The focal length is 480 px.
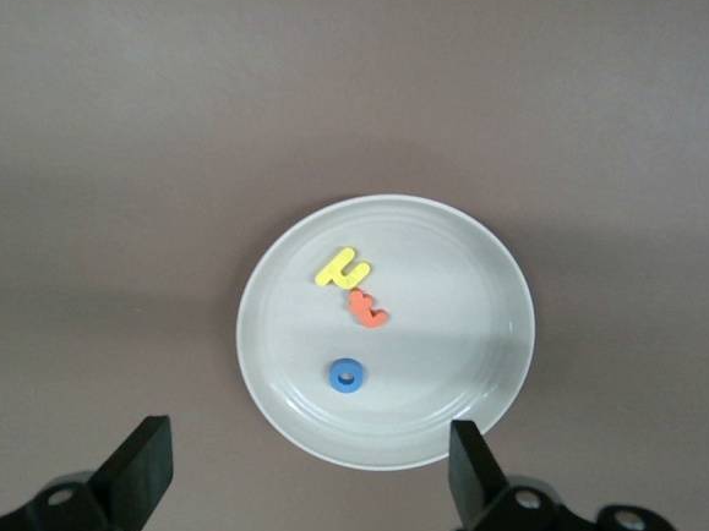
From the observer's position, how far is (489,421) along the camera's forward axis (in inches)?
13.16

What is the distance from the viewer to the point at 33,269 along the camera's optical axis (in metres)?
0.326

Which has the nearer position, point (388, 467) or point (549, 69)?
point (549, 69)

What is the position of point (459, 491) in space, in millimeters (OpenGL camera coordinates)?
(30, -64, -135)

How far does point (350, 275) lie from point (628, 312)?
0.656 feet

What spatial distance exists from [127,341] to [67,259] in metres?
0.071

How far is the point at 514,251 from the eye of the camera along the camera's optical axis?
0.325 meters

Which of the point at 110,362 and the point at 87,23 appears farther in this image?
the point at 110,362

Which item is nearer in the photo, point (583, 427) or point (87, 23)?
point (87, 23)

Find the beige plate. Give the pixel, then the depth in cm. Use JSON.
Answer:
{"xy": [467, 317], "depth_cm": 33.0}

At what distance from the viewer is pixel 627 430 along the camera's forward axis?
362 millimetres

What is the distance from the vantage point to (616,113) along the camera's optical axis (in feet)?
0.991

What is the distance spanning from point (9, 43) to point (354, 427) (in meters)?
0.342

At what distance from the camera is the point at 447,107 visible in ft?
0.984

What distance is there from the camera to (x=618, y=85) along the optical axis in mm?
298

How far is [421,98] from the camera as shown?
0.299 m

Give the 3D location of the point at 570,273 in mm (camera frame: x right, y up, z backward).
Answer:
(149, -5, -330)

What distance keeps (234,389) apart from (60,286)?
0.143m
